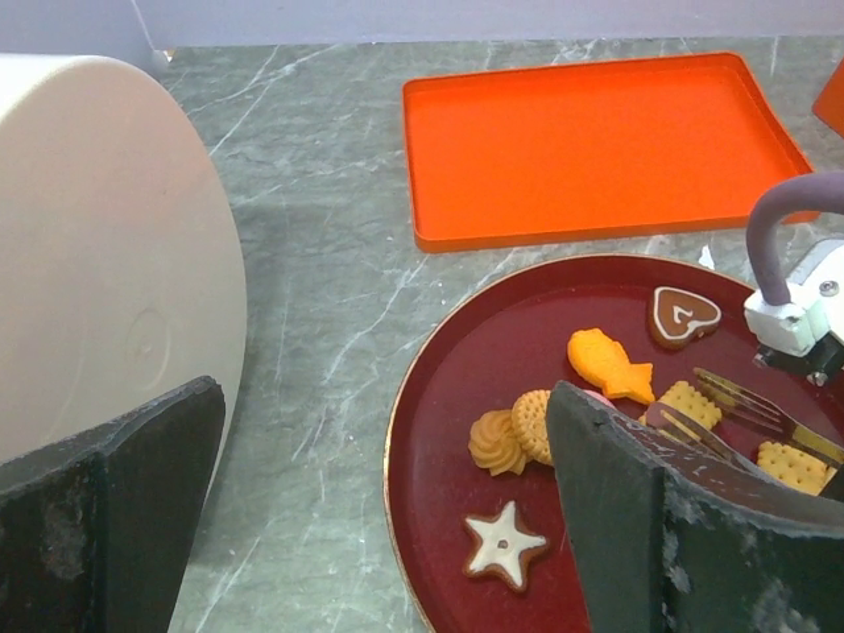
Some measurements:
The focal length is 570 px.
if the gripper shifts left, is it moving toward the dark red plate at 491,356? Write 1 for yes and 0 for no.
0
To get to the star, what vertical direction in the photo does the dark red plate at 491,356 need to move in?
Down
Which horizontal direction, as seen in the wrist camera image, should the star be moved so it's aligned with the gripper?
Left
